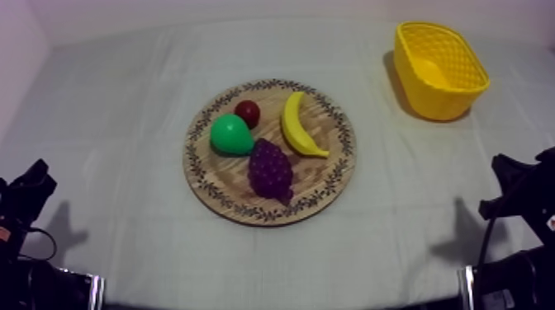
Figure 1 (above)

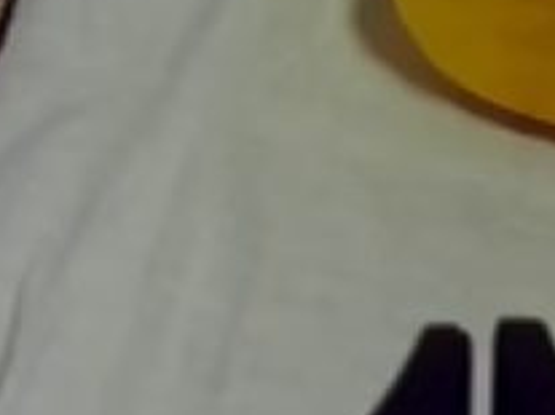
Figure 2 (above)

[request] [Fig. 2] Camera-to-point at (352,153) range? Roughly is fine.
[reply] 340mm
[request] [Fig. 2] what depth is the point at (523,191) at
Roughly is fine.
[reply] 331mm
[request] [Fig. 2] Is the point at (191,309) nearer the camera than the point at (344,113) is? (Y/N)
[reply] Y
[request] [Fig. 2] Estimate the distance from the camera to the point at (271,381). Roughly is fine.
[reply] 289mm
